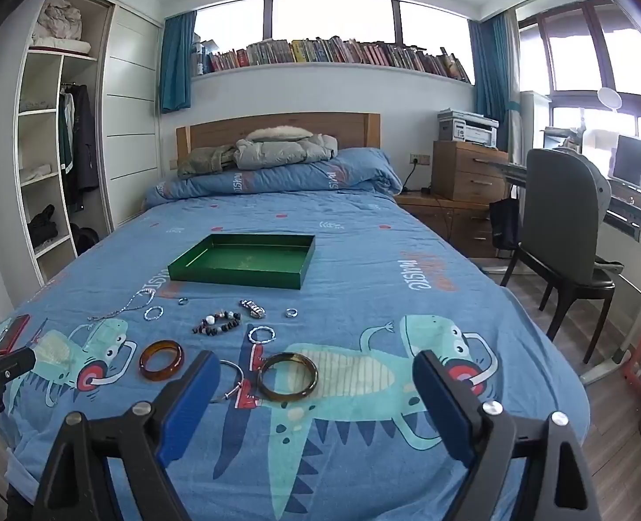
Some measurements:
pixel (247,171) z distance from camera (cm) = 147.6
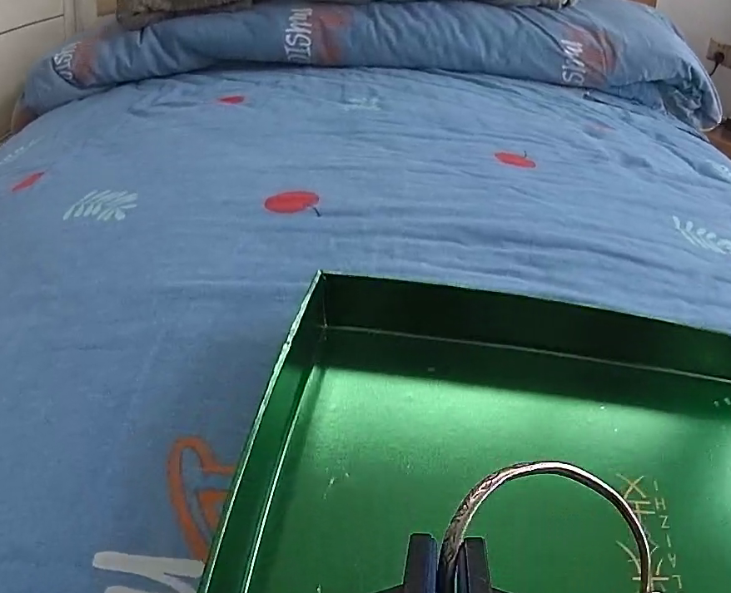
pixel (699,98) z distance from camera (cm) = 95.5
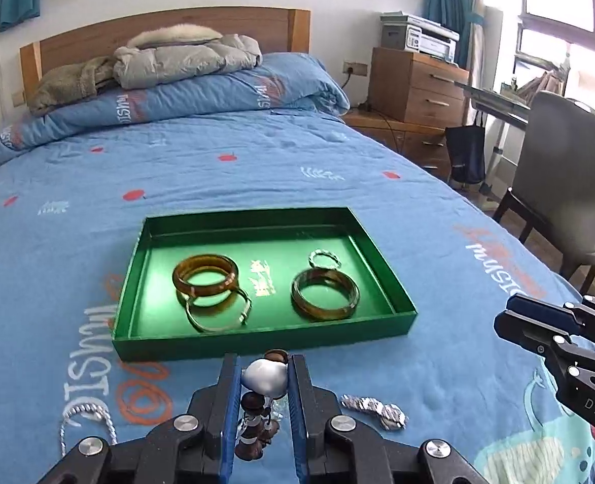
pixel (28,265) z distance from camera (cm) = 34.2
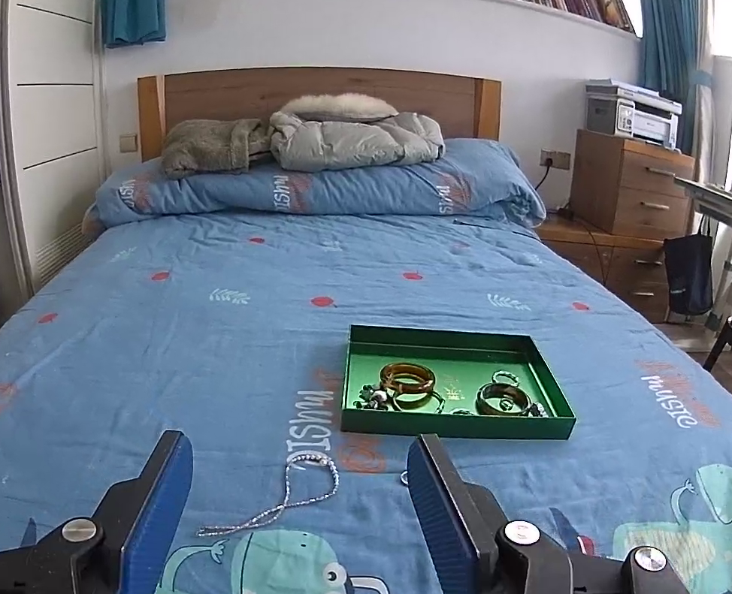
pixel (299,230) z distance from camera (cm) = 130.7
